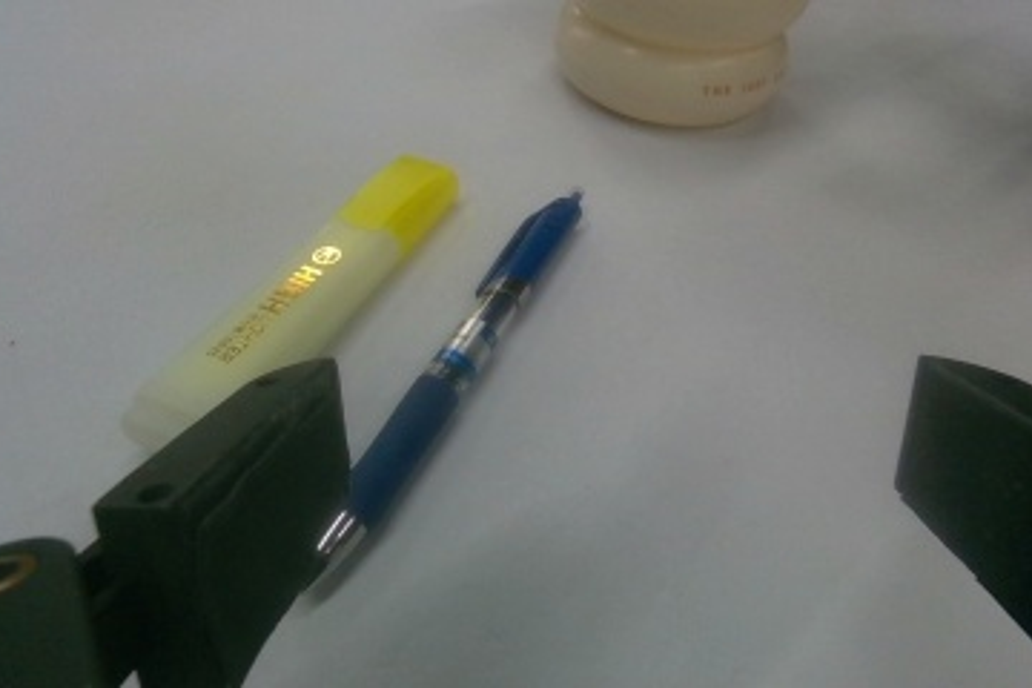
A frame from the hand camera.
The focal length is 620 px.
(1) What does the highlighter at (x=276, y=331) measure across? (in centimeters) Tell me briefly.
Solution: Around 2.2 centimeters, I'd say.
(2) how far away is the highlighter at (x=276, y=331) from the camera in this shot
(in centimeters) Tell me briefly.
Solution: About 15.4 centimeters from the camera.
